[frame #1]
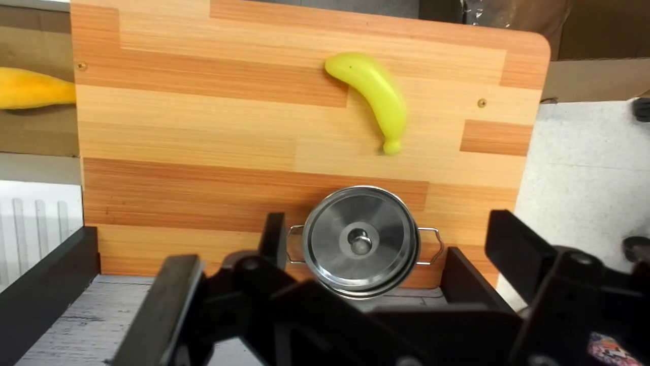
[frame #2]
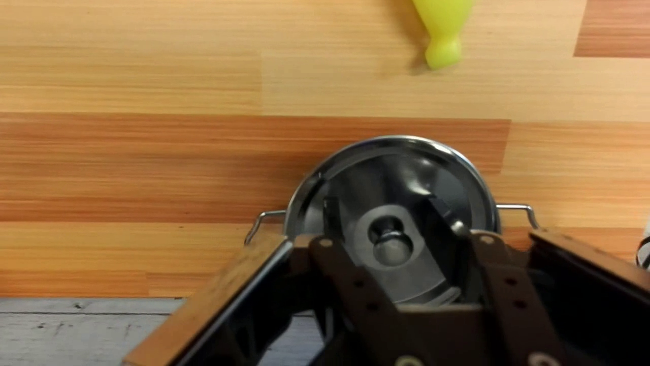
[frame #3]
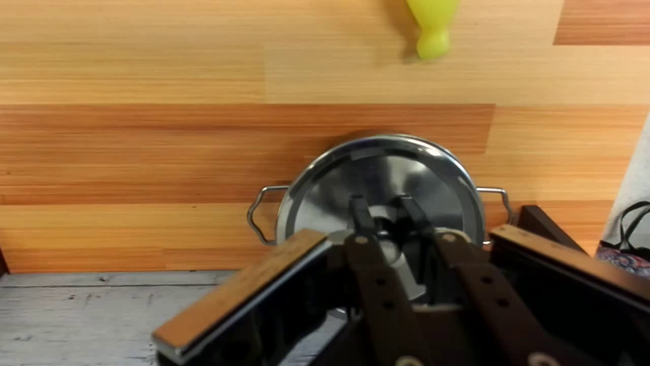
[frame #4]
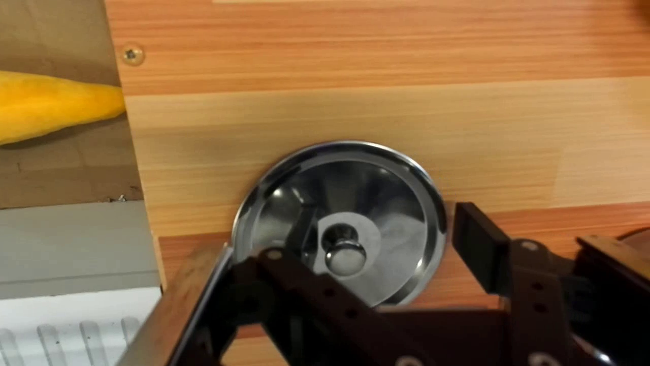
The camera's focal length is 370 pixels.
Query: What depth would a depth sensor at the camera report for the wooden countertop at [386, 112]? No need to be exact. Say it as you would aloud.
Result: sixteen centimetres
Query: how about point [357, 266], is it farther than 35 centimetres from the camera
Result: no
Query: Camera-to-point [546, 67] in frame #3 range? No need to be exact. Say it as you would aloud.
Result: twenty centimetres
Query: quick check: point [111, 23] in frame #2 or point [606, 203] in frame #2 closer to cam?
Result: point [111, 23] in frame #2
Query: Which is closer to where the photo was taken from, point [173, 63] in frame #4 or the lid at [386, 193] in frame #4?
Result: point [173, 63] in frame #4
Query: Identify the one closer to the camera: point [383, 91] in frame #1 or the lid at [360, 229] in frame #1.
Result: point [383, 91] in frame #1
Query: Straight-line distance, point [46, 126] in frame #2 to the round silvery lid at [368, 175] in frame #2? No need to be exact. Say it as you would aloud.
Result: seventeen centimetres
